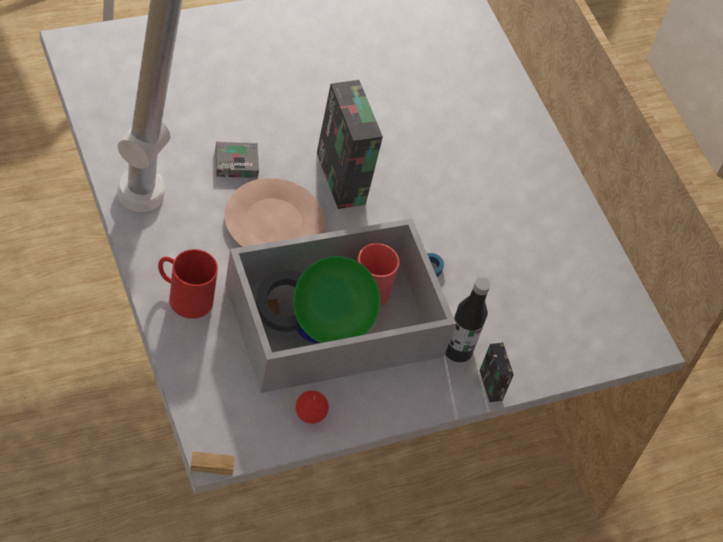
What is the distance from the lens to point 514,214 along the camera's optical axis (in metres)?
3.379

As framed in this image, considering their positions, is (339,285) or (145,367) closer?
(339,285)

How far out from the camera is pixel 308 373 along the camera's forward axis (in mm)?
3019

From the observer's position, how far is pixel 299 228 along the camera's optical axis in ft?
10.709

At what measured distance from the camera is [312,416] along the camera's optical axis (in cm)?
296.2

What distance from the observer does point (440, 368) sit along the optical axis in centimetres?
311.9

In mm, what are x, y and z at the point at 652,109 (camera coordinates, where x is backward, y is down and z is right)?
(-4583, -471, 846)

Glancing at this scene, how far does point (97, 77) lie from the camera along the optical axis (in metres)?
3.424

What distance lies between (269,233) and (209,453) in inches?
21.29

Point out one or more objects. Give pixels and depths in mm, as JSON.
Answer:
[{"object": "box", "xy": [349, 144], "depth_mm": 3165}, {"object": "block", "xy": [212, 463], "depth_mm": 2895}]

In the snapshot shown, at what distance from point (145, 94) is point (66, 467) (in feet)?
3.485

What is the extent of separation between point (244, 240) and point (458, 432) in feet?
2.987

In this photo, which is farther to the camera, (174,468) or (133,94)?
(174,468)

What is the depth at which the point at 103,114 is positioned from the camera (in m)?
3.367

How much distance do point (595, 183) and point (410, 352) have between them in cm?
64.2

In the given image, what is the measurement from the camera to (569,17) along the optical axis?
3385 mm

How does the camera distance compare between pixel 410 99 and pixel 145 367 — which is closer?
pixel 410 99

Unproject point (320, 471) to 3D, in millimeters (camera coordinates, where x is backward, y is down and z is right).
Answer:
(-3721, 474, -97)
